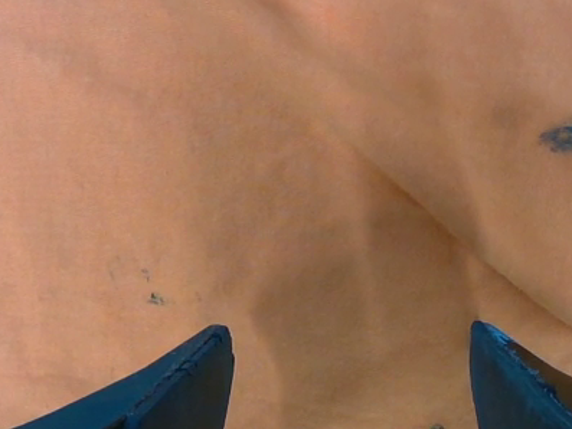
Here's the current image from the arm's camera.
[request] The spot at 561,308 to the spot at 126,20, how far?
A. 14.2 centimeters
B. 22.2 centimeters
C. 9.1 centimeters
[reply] A. 14.2 centimeters
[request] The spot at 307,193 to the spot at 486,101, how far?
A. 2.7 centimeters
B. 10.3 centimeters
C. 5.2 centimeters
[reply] C. 5.2 centimeters
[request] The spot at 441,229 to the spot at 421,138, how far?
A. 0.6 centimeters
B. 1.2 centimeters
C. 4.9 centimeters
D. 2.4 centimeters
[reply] D. 2.4 centimeters
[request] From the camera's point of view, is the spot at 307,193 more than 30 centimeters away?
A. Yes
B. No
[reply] B. No
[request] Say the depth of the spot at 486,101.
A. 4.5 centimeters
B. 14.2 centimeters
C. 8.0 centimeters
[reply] B. 14.2 centimeters
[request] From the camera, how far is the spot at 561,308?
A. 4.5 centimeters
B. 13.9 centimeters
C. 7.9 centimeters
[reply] B. 13.9 centimeters
